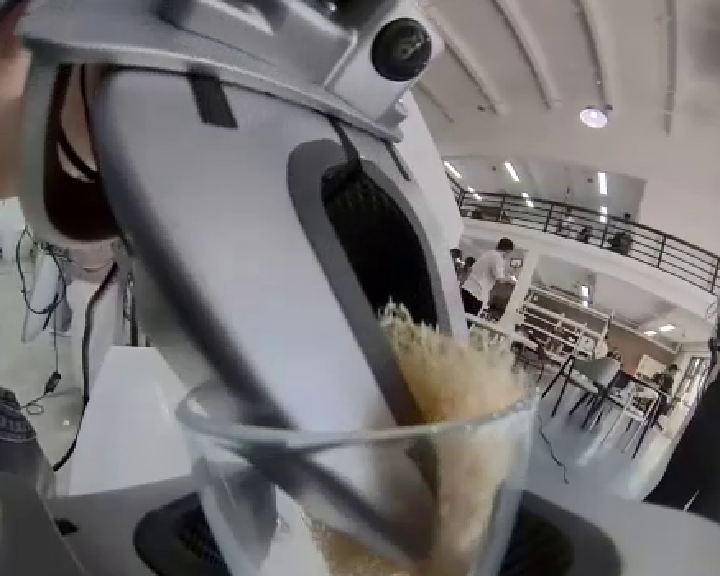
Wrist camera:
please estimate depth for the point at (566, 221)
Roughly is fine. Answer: About 16 feet from the camera.
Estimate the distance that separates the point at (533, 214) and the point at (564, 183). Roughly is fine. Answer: Around 5 feet, point to point.
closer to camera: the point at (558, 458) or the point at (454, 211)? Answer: The point at (558, 458) is closer.
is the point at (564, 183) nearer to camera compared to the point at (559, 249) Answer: No.
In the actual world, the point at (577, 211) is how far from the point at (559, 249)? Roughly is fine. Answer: About 4 feet, straight-line.
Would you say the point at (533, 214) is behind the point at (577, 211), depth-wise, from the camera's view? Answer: Yes.
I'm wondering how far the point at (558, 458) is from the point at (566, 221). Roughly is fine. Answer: Around 20 feet.
